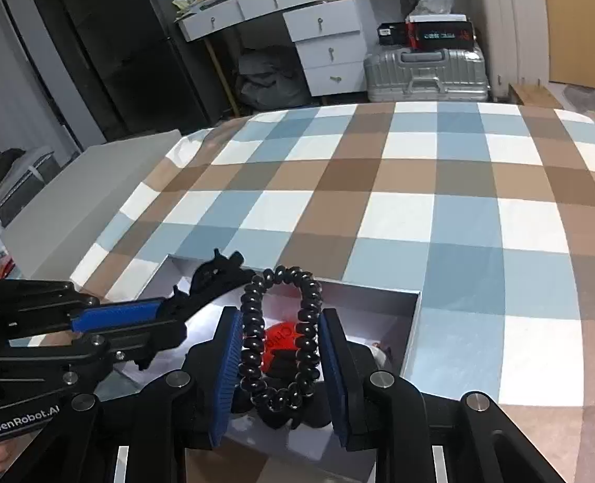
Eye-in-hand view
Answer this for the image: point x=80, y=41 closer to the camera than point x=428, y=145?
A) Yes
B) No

B

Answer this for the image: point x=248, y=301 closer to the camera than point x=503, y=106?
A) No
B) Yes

B

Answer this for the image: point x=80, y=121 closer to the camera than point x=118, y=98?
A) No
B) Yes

A

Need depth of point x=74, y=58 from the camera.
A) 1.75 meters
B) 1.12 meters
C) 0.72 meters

A

